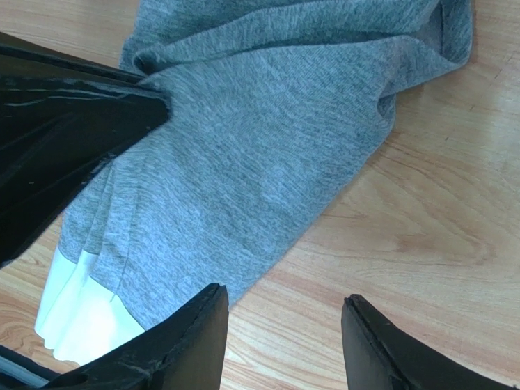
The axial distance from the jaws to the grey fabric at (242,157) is 4.6 cm.
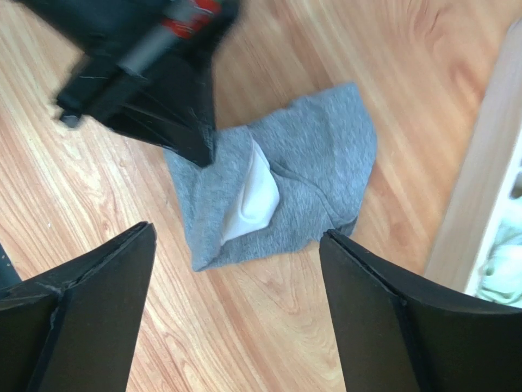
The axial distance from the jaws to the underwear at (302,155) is 9.9 cm.
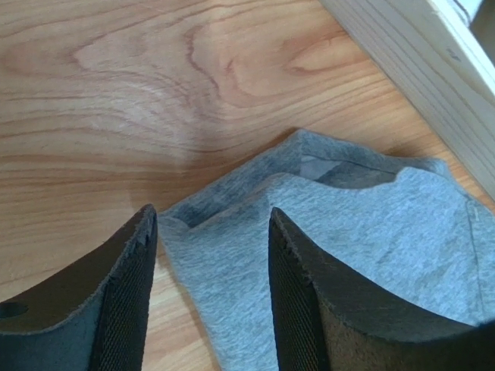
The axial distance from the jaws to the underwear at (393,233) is 3.7 cm.
